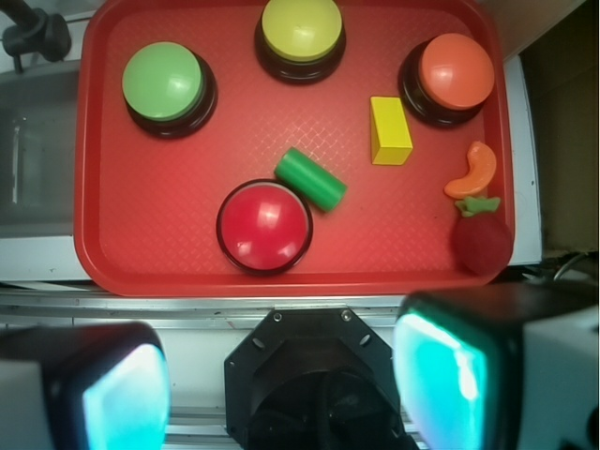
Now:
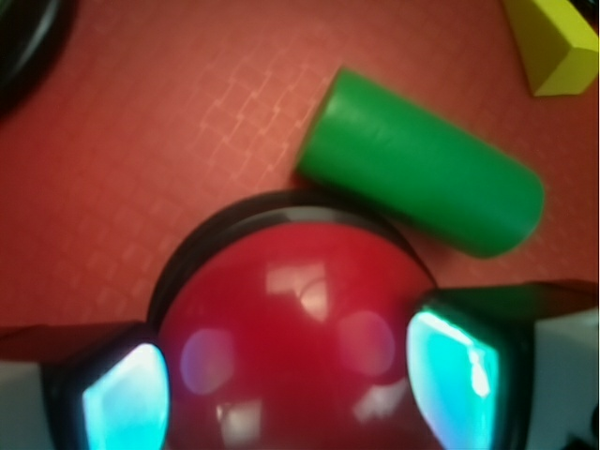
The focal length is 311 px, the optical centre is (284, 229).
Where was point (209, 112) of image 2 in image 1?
[254, 149]
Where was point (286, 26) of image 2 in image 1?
[286, 127]
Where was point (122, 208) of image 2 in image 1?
[218, 171]
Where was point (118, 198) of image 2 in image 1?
[218, 168]
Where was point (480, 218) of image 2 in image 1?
[321, 197]
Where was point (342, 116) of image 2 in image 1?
[289, 161]
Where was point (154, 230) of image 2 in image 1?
[226, 181]
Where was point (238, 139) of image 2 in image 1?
[261, 159]
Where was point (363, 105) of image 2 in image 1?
[295, 159]
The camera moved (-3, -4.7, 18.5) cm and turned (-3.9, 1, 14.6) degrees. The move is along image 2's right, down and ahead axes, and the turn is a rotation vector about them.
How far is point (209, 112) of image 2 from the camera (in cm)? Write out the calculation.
In image 1: (254, 149)
Lens distortion: small
Without the rotation = (254, 149) rotated by (3.9, -1, -14.6) degrees = (226, 137)
Shift in y = 137 − 112 = 25 px
Pixels from centre = 137 − 229 = -92 px
Depth = (focal length × move down − pixels from centre × move ahead) ÷ shift = (311 × (-4.7) − (-92) × 18.5) ÷ 25 = (-1461.7 − (-1702)) ÷ 25 = 240.3 ÷ 25 = 9.6 cm
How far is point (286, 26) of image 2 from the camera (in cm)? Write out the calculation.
In image 1: (286, 127)
Lens distortion: too large to triangulate
Depth ≈ 9.2 cm
